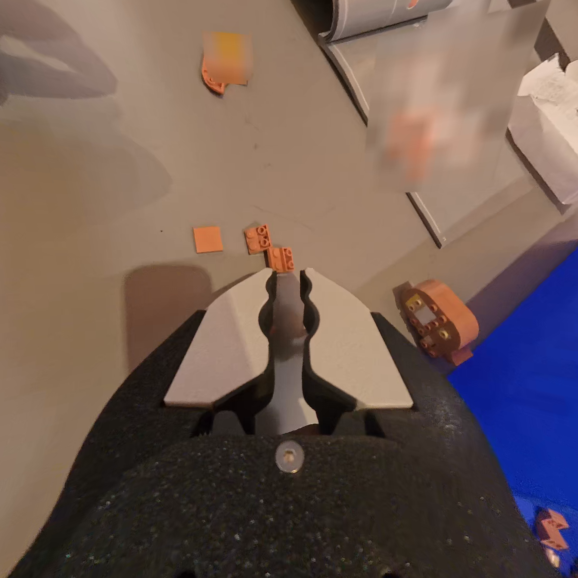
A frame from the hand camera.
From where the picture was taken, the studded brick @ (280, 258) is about 16.0 cm away.
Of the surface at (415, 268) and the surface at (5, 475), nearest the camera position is the surface at (5, 475).
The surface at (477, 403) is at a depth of 13.9 cm.
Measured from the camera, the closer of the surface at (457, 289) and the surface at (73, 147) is the surface at (73, 147).
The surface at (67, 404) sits 12.7 cm from the camera.
